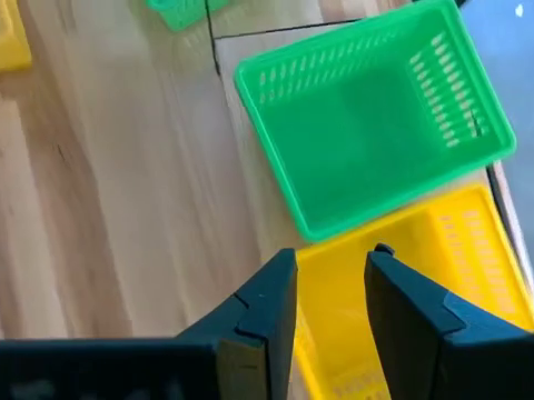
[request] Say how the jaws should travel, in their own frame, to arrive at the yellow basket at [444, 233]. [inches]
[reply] Move 4.1 inches to the right, 2.7 inches down and 6.4 inches forward.
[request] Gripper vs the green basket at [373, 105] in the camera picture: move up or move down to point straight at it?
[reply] Direction: up.
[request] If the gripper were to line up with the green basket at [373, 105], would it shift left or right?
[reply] Hmm, right.
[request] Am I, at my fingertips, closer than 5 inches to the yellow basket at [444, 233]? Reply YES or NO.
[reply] NO.
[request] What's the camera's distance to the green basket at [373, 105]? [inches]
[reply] 12.1 inches or so.
